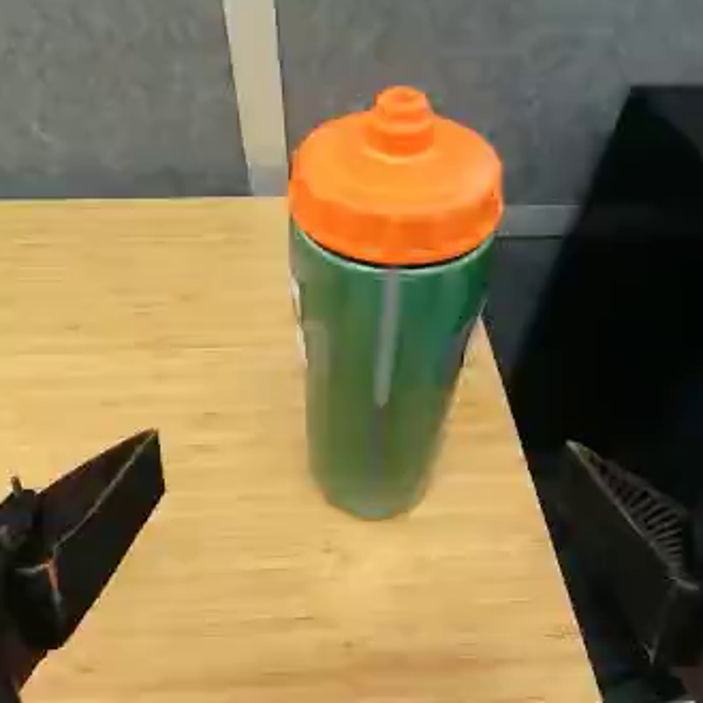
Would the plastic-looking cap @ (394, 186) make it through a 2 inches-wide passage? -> no
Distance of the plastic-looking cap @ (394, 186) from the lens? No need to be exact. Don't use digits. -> six inches
